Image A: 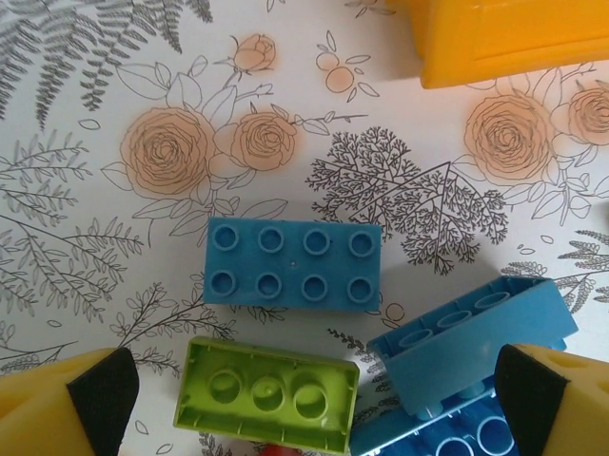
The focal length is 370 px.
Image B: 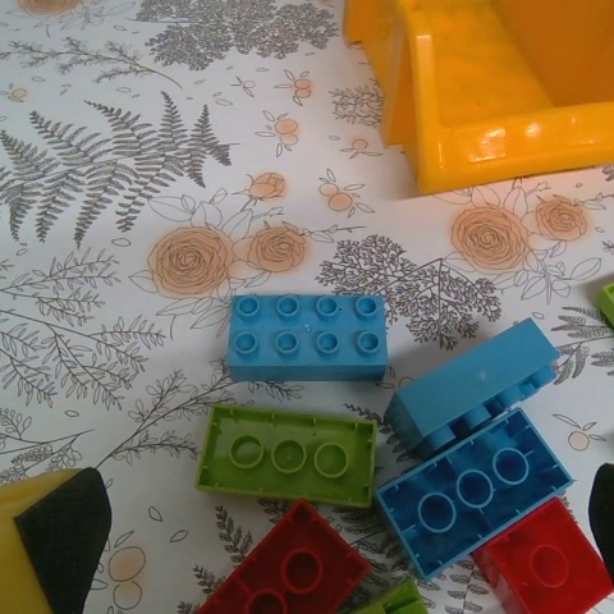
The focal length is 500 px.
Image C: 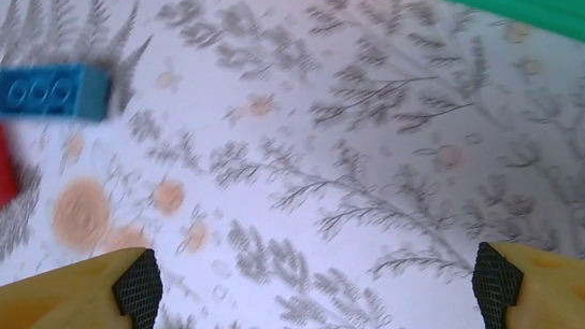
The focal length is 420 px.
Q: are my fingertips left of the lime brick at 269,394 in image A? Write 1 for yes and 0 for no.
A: 0
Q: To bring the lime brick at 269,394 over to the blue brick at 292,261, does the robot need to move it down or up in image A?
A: up
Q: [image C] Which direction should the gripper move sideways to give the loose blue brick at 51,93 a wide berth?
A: right
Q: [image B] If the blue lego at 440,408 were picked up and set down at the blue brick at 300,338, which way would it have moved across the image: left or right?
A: left
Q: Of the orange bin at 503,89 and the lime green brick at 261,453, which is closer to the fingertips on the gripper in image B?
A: lime green brick
